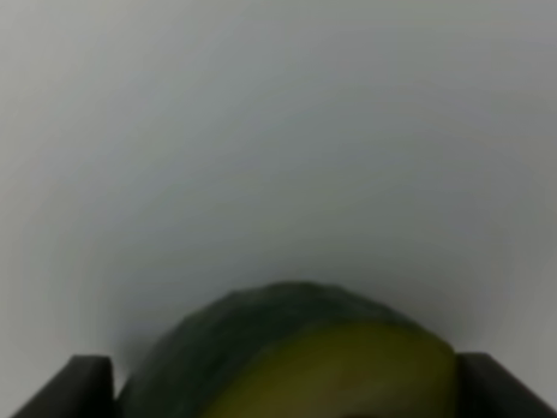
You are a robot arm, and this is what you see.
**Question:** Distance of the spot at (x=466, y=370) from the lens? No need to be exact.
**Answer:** around 11 cm

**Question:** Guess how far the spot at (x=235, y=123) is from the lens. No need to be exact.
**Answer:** around 12 cm

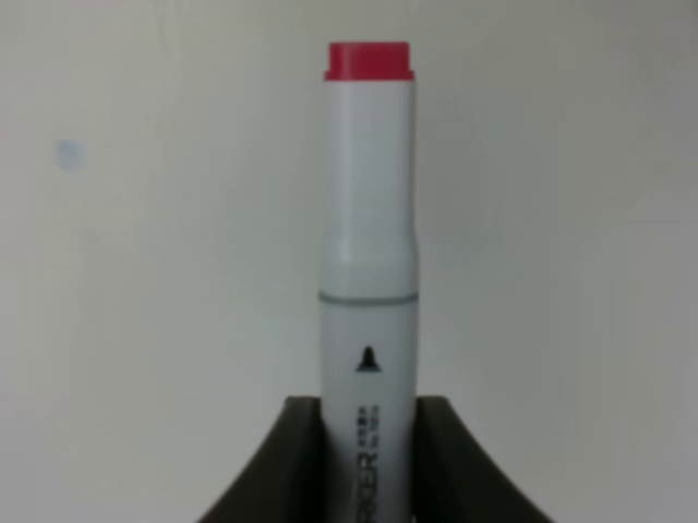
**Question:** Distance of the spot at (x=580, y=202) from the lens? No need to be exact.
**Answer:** around 20 cm

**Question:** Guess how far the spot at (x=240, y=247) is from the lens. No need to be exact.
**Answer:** around 20 cm

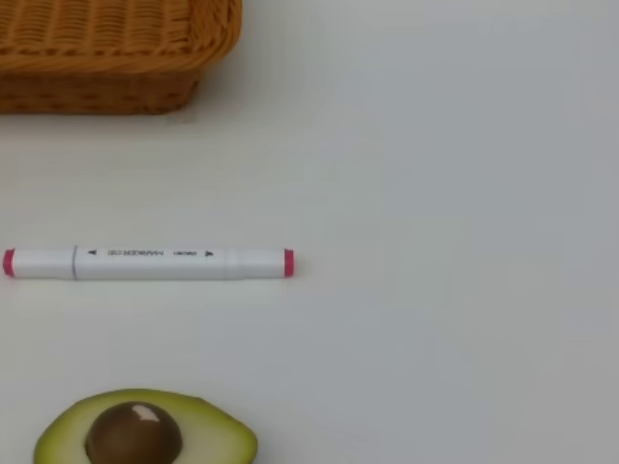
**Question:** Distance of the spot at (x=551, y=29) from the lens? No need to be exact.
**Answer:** around 63 cm

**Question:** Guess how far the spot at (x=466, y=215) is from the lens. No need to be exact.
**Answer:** around 50 cm

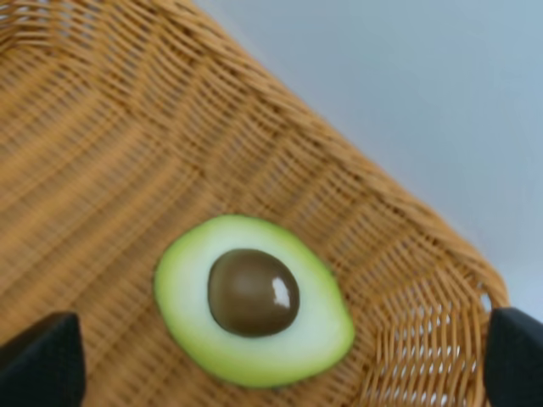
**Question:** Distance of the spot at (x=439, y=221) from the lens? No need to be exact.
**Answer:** around 23 cm

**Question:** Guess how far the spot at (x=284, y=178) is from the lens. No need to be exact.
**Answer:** around 24 cm

